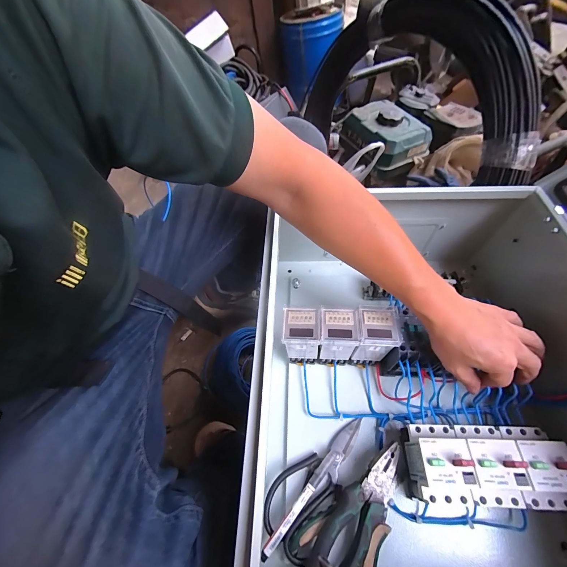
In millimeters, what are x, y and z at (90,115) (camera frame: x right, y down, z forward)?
(-124, -108, 176)

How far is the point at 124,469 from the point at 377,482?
0.281 meters

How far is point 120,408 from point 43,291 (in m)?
0.167

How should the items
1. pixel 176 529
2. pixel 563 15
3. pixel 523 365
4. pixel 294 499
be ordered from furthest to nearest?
pixel 563 15
pixel 294 499
pixel 523 365
pixel 176 529

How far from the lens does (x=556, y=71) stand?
32.61 inches

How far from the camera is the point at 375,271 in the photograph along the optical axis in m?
0.304

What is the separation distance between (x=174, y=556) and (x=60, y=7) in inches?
14.62

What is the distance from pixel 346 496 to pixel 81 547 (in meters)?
0.260

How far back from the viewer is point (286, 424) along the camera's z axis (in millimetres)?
413

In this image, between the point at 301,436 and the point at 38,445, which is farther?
the point at 301,436

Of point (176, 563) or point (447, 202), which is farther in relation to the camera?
point (447, 202)

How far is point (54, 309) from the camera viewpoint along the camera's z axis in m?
0.210

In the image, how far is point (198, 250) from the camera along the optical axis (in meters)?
0.442

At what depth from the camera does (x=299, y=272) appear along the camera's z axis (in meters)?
0.558

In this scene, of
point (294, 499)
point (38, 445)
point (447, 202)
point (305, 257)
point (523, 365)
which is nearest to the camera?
point (38, 445)

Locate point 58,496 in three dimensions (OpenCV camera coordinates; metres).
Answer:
(-0.185, 0.175, 0.226)

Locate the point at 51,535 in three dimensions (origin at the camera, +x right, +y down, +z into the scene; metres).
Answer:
(-0.171, 0.186, 0.203)

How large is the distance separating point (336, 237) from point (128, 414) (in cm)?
30.3

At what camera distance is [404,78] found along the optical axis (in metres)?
1.255

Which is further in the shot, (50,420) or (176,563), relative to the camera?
(50,420)

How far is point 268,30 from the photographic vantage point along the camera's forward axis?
1.182 meters

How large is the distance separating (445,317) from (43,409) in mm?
468

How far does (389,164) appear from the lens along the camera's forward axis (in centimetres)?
77.7
